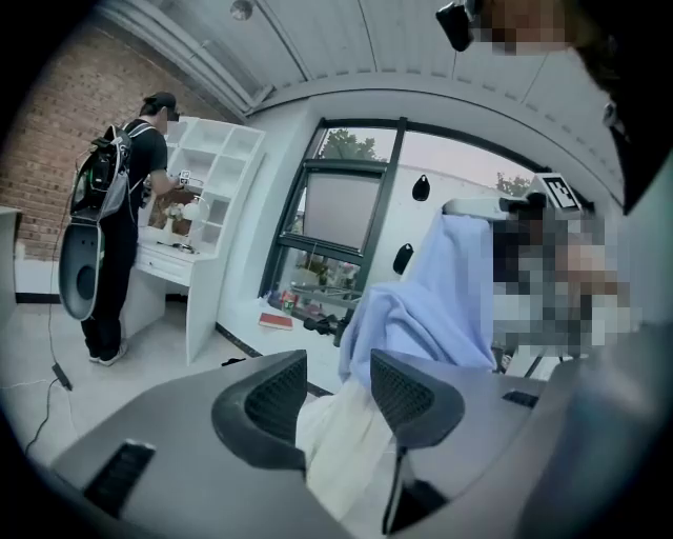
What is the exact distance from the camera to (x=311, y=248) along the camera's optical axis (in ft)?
4.575

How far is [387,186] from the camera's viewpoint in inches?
47.87

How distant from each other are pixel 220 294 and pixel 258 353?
677mm

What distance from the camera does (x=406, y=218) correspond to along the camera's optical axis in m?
1.249

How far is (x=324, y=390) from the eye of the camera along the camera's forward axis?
3.217 ft

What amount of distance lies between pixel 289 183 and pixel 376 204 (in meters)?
0.902

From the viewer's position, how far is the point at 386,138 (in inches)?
52.83

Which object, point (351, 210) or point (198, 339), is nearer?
point (198, 339)

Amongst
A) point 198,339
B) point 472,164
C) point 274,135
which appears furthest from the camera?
point 274,135

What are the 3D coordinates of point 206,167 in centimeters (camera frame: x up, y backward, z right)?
(99.3, -109.0, -127.9)

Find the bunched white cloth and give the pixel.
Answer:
[347,453]

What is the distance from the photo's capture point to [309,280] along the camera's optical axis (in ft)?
5.285

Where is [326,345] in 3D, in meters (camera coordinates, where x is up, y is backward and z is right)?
(-0.543, -1.098, -0.102)

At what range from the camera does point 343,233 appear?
56.77 inches

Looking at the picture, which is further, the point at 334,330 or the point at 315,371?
the point at 334,330

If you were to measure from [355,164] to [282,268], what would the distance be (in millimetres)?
1295

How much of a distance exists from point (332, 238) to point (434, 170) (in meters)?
1.167

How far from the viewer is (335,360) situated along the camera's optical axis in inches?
39.47
